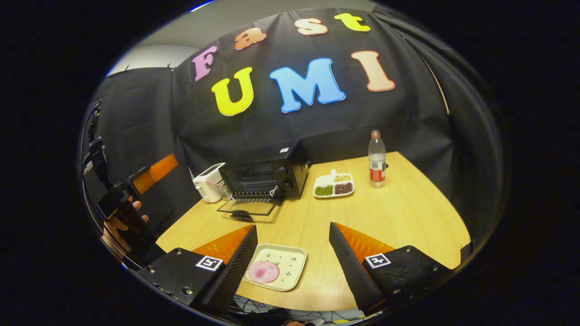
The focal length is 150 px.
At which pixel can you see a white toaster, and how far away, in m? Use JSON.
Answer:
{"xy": [207, 182], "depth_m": 0.625}

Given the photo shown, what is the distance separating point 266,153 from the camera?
0.606 meters

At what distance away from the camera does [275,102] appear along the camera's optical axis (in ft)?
2.287

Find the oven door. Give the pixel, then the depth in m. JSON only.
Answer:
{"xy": [248, 207], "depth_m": 0.532}

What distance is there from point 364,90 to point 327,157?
0.455m

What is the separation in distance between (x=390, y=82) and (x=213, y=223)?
1117 mm

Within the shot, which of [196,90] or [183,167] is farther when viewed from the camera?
[183,167]

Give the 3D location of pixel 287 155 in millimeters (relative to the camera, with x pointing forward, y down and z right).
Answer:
(494, -41, -16)

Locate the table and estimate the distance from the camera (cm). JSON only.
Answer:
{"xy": [408, 217], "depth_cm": 27.9}

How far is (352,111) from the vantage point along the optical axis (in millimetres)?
621

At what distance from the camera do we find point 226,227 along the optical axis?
0.457 m

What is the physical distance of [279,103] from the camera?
69.5 centimetres

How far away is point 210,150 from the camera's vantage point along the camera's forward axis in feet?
2.986

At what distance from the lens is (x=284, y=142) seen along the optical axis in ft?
2.484

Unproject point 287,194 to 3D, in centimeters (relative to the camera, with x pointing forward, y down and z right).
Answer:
(54.4, 12.4, -1.6)

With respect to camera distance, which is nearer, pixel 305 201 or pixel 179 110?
pixel 305 201

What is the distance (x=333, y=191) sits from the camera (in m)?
0.505

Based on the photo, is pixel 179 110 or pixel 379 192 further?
pixel 179 110

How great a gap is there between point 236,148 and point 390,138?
895mm

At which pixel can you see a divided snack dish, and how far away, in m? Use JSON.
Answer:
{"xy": [334, 185], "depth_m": 0.545}

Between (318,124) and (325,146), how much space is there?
0.135m

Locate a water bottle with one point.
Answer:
[376, 159]

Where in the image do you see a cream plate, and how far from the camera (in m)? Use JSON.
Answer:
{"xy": [290, 265], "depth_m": 0.261}
